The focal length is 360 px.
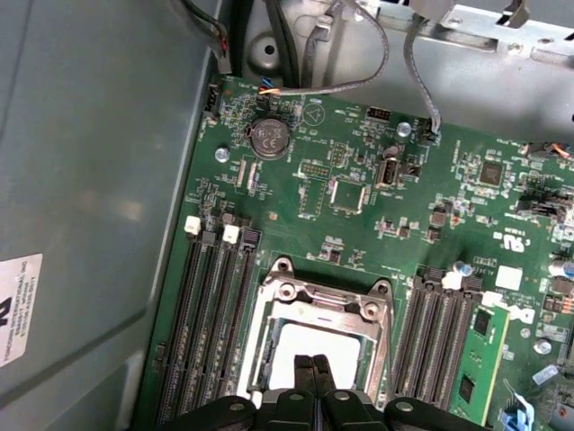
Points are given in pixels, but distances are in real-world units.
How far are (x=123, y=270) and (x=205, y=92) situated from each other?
0.10 m

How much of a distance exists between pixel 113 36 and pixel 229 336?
0.488 feet

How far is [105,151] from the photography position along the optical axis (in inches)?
4.69

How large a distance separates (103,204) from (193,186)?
7.6cm

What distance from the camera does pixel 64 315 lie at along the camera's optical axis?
115 millimetres

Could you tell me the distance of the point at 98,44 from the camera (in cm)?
10.3

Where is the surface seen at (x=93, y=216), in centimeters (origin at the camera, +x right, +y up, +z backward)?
(-6.6, 0.0, -12.0)

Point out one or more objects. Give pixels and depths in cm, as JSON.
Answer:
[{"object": "case wall", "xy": [90, 180], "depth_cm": 11.4}, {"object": "printed white sticker", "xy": [17, 307], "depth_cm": 9.3}]

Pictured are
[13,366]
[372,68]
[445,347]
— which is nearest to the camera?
[13,366]

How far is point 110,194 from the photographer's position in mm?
128

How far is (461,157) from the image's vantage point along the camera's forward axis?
0.639 ft

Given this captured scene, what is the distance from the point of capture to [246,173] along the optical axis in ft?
0.65

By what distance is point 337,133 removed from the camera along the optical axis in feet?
0.65

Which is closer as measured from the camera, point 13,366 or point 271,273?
point 13,366

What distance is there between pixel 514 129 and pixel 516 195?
0.04 m

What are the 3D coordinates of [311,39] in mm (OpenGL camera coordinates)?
(15, 104, -211)

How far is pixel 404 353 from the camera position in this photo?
19.1 centimetres

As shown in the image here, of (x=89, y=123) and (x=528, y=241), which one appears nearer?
(x=89, y=123)
